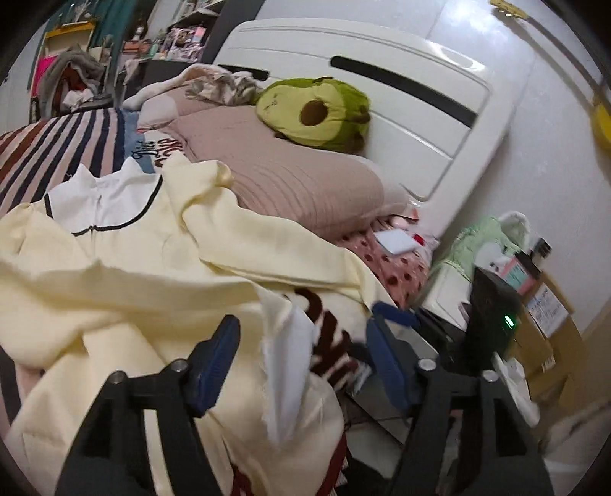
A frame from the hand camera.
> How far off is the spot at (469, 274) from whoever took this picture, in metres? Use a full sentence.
The distance between the lens and the spot at (469, 274) is 0.538 metres.
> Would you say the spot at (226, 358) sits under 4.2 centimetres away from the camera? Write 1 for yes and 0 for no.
0
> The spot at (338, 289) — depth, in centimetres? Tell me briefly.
The spot at (338, 289) sits 31.0 centimetres from the camera.
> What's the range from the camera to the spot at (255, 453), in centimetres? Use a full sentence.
From where the picture was taken, the spot at (255, 453) is about 13.9 centimetres away.
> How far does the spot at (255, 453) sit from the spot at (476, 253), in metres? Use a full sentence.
From the spot at (476, 253) to the spot at (255, 453) it is 0.679 metres.
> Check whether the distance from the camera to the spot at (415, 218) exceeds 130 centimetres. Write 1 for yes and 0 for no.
0
